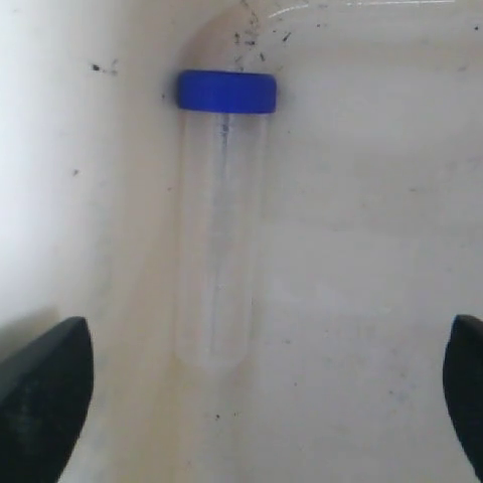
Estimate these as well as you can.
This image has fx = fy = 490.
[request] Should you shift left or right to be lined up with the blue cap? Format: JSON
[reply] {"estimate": "left"}
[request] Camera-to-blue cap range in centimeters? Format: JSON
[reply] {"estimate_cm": 16.9}
